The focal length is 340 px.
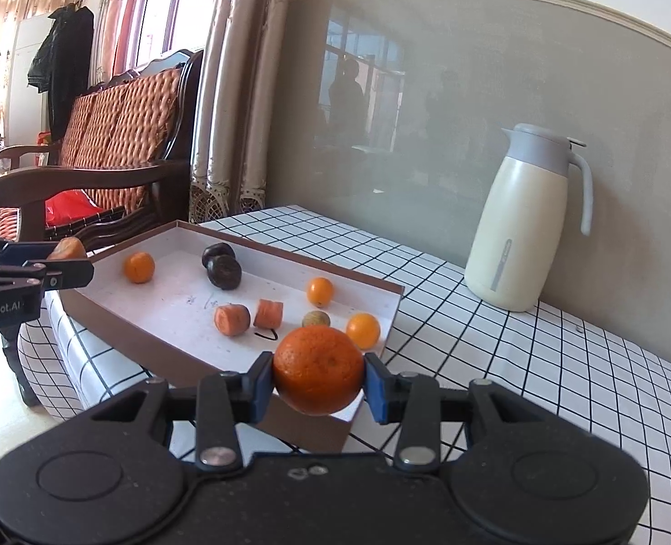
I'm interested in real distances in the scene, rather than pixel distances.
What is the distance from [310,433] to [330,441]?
0.59 inches

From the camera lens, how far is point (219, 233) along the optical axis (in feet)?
1.438

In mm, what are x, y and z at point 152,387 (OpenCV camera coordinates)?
(-50, 32, 79)

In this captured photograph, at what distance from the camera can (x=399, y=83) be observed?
23.34 inches

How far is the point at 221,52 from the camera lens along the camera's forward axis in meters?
0.637

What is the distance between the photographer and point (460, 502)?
4.3 centimetres

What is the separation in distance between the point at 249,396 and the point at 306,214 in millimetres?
659

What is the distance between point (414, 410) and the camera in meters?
0.075

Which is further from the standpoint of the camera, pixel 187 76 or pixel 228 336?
pixel 187 76

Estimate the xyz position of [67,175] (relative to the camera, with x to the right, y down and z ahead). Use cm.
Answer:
(-57.2, -21.5, 53.7)

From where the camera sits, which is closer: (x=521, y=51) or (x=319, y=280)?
(x=319, y=280)

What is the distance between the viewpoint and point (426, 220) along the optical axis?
641 mm

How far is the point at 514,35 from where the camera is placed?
1.427 feet

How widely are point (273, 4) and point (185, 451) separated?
0.843 meters

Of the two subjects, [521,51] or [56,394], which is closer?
[521,51]

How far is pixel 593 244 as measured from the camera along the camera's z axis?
1.514ft

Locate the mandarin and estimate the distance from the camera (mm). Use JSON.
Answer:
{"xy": [318, 370], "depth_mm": 122}

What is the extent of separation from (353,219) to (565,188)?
45.0 centimetres
